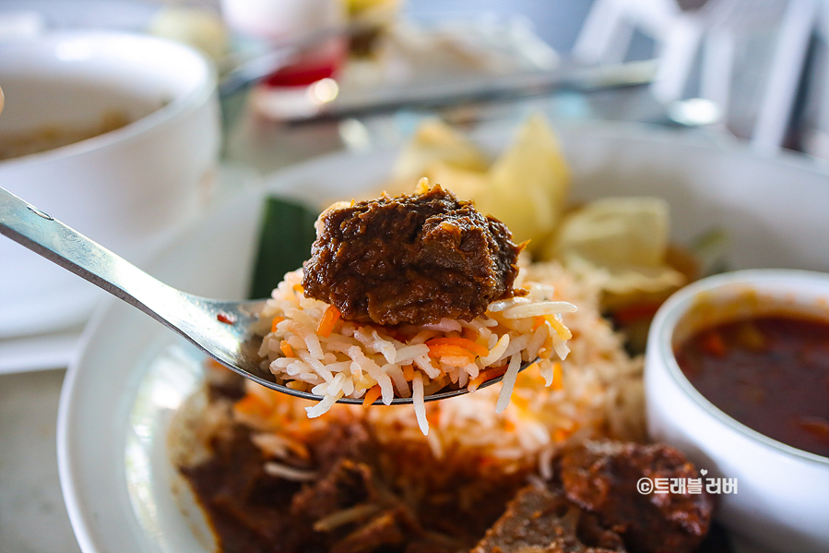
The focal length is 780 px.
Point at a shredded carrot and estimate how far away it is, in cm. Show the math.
Position in the image: (459, 343)
Endpoints: (427, 340), (489, 350)
Apparent span = √((489 - 427)² + (350 - 340)²) = 63 px
True span ≈ 1.2 cm
Depth = focal length × true span / apparent span = 780 × 1.2 / 63 = 14.9 cm
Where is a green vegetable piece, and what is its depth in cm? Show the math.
Position in the image: (281, 243)
Endpoints: (260, 297), (298, 203)
Apparent span = √((298 - 260)² + (297 - 203)²) = 101 px
True span ≈ 3.1 cm
Depth = focal length × true span / apparent span = 780 × 3.1 / 101 = 23.9 cm
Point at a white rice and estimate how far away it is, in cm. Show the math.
Position in the image: (406, 350)
Endpoints: (259, 353), (563, 344)
Apparent span = √((563 - 259)² + (353 - 344)²) = 304 px
True span ≈ 5.8 cm
Depth = focal length × true span / apparent span = 780 × 5.8 / 304 = 14.9 cm
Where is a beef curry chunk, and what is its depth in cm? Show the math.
Position in the image: (411, 259)
Endpoints: (306, 261), (516, 258)
Apparent span = √((516 - 306)² + (261 - 258)²) = 210 px
True span ≈ 4.0 cm
Depth = focal length × true span / apparent span = 780 × 4.0 / 210 = 14.9 cm
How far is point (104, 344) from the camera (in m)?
0.186
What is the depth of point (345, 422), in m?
0.193
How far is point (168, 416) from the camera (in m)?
0.187
